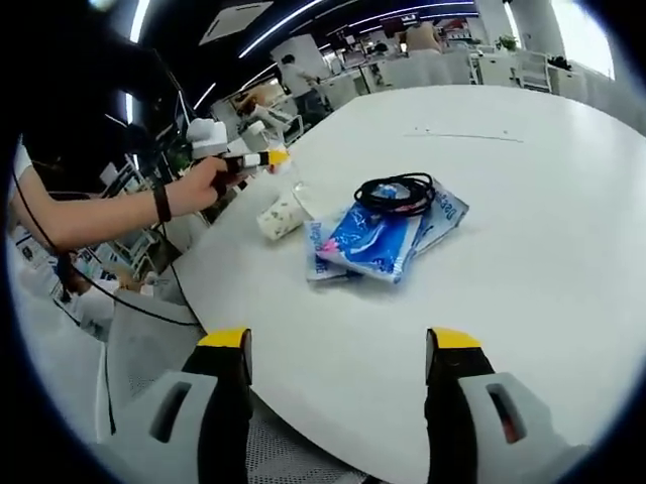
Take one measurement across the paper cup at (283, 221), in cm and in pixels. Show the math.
Physical span ≈ 5.1 cm
Endpoints: (272, 206), (290, 231)
Span in the image = √((290 − 272)² + (231 − 206)²) = 31 px
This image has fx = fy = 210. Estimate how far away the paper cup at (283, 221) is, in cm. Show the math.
Depth = focal length × physical span / span in the image = 210 × 5.1 / 31 = 34.5 cm
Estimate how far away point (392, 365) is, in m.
0.165
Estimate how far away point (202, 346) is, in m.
0.074
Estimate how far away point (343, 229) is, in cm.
29.1
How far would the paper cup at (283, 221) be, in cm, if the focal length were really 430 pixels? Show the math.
Depth = focal length × physical span / span in the image = 430 × 5.1 / 31 = 70.7 cm
